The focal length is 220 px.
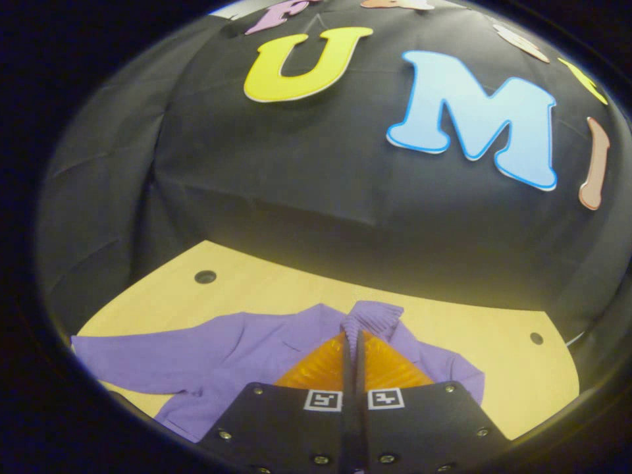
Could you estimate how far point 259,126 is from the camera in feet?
1.340

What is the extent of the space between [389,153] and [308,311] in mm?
350

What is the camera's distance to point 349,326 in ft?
0.480

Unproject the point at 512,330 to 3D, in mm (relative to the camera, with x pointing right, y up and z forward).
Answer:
(448, -255, 285)

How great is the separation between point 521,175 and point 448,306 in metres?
0.367

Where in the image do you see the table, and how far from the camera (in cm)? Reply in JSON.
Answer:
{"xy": [509, 355], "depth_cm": 22.1}

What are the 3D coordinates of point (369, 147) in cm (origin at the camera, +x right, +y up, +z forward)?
(9.1, 18.5, 34.4)

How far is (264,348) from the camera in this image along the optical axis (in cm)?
28.0

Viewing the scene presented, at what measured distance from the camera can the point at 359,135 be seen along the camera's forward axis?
1.124 feet

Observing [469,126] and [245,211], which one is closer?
[469,126]

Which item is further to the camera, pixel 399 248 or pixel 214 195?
pixel 214 195

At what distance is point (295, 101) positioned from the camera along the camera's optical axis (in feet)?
1.179

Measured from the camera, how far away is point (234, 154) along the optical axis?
1.494 feet

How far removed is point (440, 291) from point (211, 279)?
1.698 feet

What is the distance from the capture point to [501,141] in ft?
0.754

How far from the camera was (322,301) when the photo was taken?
0.407 metres

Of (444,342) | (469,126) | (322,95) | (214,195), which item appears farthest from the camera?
(214,195)

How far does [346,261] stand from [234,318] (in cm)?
26.6
